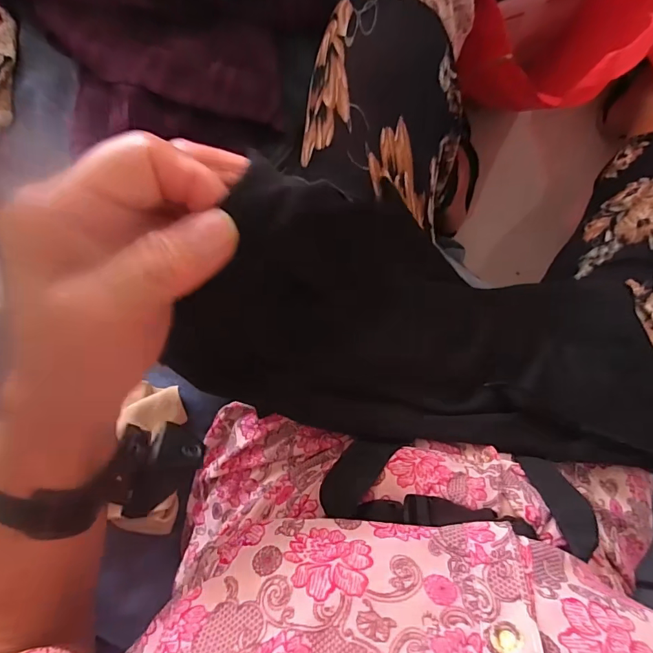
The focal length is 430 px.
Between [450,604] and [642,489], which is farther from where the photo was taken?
[642,489]

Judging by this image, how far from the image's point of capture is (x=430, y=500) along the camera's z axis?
0.243 m

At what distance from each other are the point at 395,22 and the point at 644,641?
1.449 ft

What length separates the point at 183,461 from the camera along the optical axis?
0.254m

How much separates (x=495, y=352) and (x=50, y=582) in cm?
35.5

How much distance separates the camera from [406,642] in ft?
0.511

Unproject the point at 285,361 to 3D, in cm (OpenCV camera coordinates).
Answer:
(-2.9, 2.8, 31.1)

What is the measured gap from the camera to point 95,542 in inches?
10.74

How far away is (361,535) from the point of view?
0.199 metres

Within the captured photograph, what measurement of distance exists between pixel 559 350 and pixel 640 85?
1.940 ft

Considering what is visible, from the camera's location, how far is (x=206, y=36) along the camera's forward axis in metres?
0.359

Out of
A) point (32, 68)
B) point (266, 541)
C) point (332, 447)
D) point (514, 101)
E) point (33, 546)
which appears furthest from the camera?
point (514, 101)

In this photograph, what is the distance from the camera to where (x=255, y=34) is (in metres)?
0.364

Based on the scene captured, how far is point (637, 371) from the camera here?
1.224 feet

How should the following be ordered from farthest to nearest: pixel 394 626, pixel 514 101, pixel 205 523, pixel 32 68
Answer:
1. pixel 514 101
2. pixel 32 68
3. pixel 205 523
4. pixel 394 626

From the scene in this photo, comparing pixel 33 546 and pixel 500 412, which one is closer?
pixel 33 546

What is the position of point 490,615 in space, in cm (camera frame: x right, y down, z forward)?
(6.9, 12.2, 16.7)

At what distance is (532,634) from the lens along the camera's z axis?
0.156 meters

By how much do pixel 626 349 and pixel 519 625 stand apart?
0.309 metres

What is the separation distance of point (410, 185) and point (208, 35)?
0.196 meters

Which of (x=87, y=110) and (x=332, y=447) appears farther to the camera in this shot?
(x=87, y=110)

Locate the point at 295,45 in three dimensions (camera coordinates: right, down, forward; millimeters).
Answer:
(-24, -227, 376)

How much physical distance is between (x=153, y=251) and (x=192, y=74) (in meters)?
0.268
